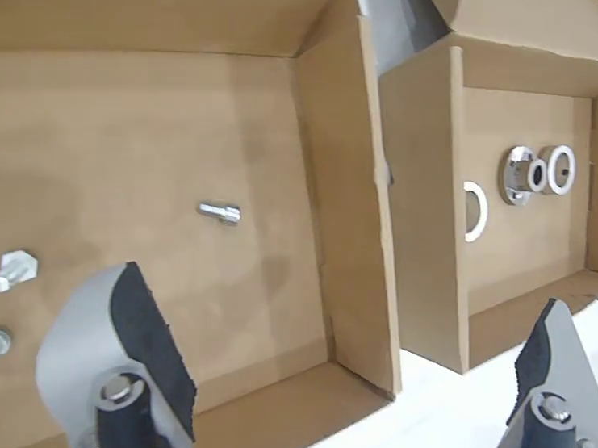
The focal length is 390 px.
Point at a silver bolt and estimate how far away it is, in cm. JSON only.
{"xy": [227, 213], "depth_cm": 21.7}
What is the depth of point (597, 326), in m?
0.536
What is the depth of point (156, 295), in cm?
21.2
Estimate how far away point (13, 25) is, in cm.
14.9
